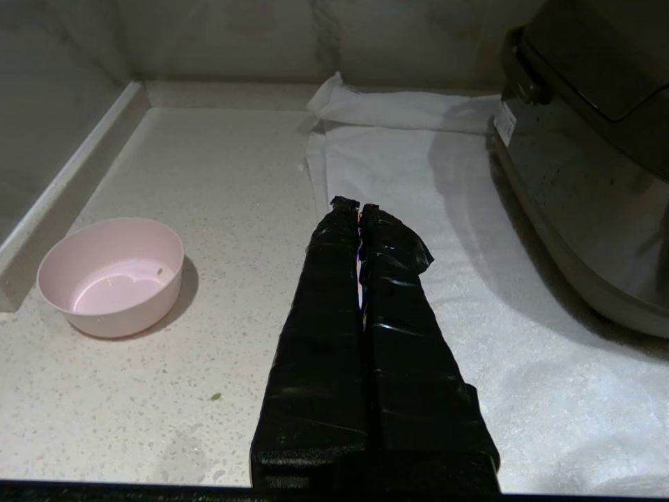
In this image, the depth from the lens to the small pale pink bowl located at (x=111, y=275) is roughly 41.1 cm.
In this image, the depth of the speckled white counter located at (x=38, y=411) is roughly 32.0 cm.
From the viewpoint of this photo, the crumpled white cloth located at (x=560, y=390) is 35.1 cm away.
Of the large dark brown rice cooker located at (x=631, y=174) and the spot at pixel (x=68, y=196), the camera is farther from the spot at pixel (x=68, y=196).
